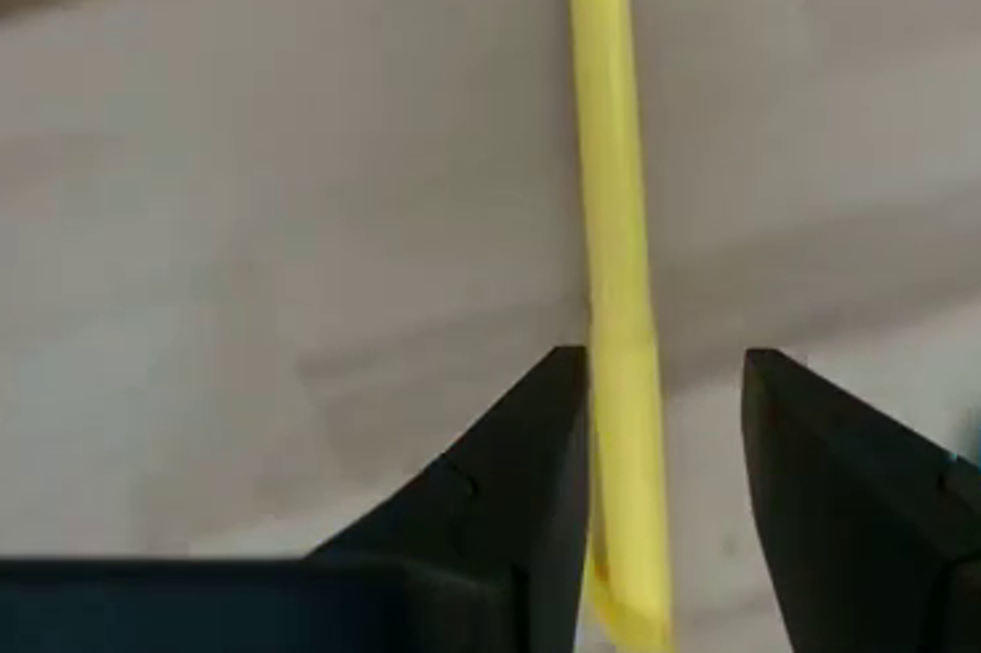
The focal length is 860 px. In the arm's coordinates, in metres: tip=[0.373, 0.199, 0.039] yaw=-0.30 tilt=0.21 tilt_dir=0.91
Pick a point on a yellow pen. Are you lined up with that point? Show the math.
Yellow pen: pixel (630, 585)
Spot straight below the gripper: (625, 311)
Offset right in the picture ≈ 0.002 m
Offset up in the picture ≈ -0.050 m
Picture right, in the arm's axes = (cos(yaw), sin(yaw)) = (cos(-0.30), sin(-0.30)) = (0.955, -0.296)
Picture up, in the arm's axes = (-sin(yaw), cos(yaw)) = (0.296, 0.955)
Move = offset right · picture right + offset up · picture up = 0.002 · (0.955, -0.296) + (-0.050) · (0.296, 0.955) = (-0.013, -0.048) m
Goal = tip + move = (0.373, 0.199) + (-0.013, -0.048) = (0.360, 0.151) m
Length of the move = √((-0.013)² + (-0.048)²) = 0.050 m
Lined up (within 0.02 m)? 0.050 ≥ 0.02, so no
